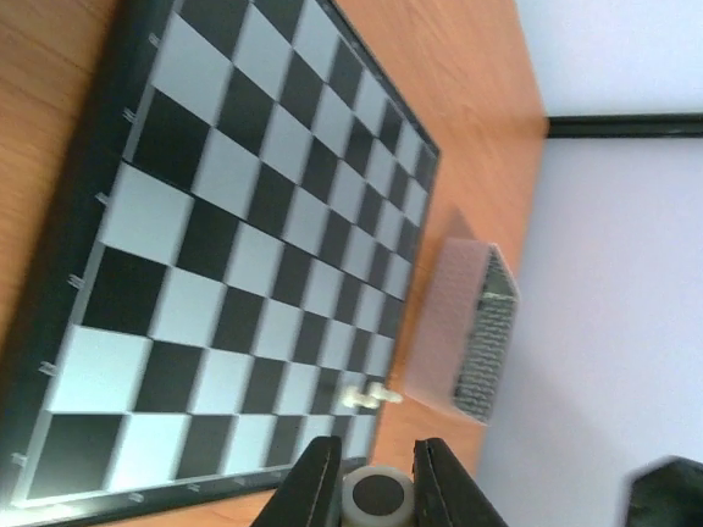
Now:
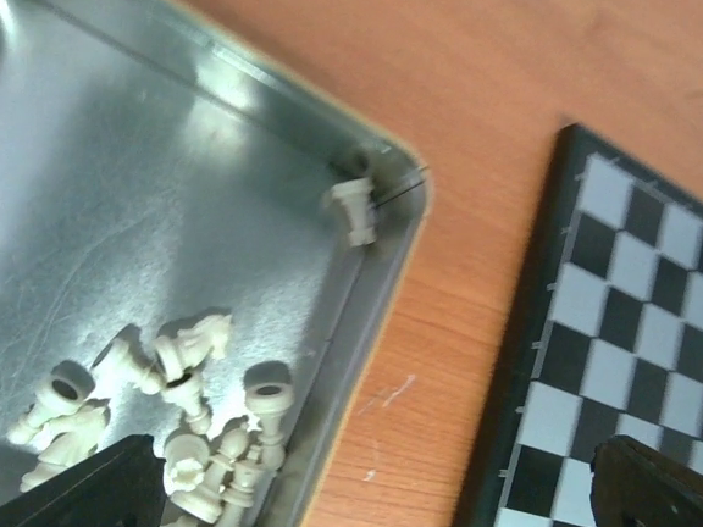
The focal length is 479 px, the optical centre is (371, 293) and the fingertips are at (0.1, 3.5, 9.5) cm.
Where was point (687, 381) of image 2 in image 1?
[311, 197]
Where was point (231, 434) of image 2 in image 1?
out of view
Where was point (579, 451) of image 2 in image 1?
[188, 260]
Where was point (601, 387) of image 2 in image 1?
[217, 186]
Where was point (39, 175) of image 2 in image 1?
out of view
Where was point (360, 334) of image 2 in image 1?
out of view
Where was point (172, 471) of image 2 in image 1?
out of view
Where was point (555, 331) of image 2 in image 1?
[158, 103]
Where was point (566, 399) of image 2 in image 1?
[173, 196]
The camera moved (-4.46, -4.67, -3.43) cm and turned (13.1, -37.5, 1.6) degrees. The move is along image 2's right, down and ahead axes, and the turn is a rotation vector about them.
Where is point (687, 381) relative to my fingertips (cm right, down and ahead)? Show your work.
In image 1: (311, 197)
Lens distortion: small
With the camera's turn undone = (311, 197) rotated by (-13.1, 37.5, -1.6) degrees = (649, 303)
Disparity in y = 303 - 381 = -78 px
Pixels from centre = 303 - 293 = 10 px
Depth = (focal length * move down - pixels from centre * move ahead) / disparity = (479 * (-4.67) - 10 * (-3.43)) / (-78) = (-2236.93 - (-34.3)) / (-78) = -2202.63 / (-78) = 28.2 cm
Right of the camera ~ 18.8 cm
Down from the camera ~ 5.3 cm
From the fingertips = (right, down, depth) - fingertips = (18.8, 5.3, 28.2) - (0.1, 3.5, 9.5) = (18.7, 1.8, 18.7) cm
Would the fingertips close on that exact spot? no
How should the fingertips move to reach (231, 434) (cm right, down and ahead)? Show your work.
In image 1: out of view, so can't triangulate
Depth ~ 18.9 cm
Right of the camera = (x - centre x) * depth / focal length = (231 - 371) * 18.9 / 479 = -5.5 cm
Down from the camera = (y - centre y) * depth / focal length = (434 - 293) * 18.9 / 479 = 5.6 cm
From the fingertips = (right, down, depth) - fingertips = (-5.5, 5.6, 18.9) - (0.1, 3.5, 9.5) = (-5.6, 2.1, 9.4) cm
Would the fingertips close on that exact spot? no
